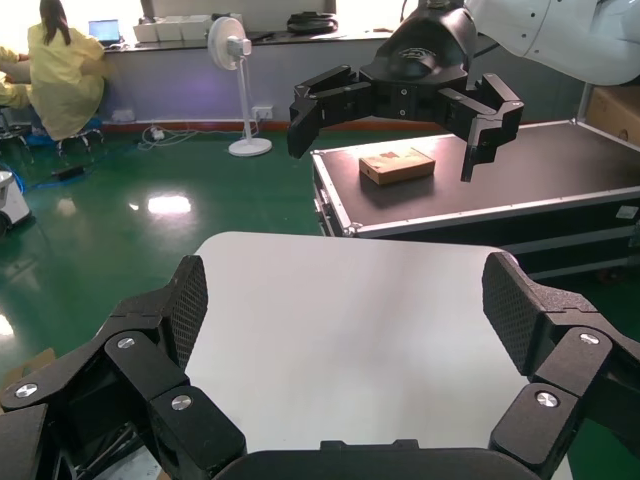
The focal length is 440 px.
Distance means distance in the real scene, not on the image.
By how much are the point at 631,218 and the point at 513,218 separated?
48.3 centimetres

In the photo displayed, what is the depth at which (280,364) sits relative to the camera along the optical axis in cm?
58.8

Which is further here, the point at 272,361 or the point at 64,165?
the point at 64,165

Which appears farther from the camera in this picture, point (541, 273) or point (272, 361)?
point (541, 273)

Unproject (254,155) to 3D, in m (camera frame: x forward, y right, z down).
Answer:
(3.454, -0.521, -0.669)

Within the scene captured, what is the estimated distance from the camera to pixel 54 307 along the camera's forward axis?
195.0 cm

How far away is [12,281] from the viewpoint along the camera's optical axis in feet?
6.92

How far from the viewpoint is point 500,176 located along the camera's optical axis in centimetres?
162.9

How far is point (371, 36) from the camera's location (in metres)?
3.31

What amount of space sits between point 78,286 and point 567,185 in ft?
7.08

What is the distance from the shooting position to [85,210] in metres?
2.70

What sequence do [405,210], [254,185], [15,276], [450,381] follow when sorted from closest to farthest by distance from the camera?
[450,381] → [405,210] → [15,276] → [254,185]

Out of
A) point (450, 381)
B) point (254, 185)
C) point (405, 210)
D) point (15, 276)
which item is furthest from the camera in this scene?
point (254, 185)

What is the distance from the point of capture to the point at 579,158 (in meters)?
1.77

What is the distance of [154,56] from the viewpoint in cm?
356.3

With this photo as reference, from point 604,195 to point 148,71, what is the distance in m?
3.47

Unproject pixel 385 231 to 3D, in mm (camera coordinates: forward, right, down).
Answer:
(1352, 202, -26)

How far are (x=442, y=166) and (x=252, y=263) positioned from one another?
1151 mm

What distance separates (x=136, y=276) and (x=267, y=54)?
2.16m

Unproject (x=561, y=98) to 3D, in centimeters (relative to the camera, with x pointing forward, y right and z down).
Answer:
(319.2, 176.6, -103.6)

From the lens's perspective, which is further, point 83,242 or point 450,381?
point 83,242

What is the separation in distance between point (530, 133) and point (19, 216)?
286.1 cm

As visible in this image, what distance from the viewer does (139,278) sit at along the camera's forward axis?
7.027ft
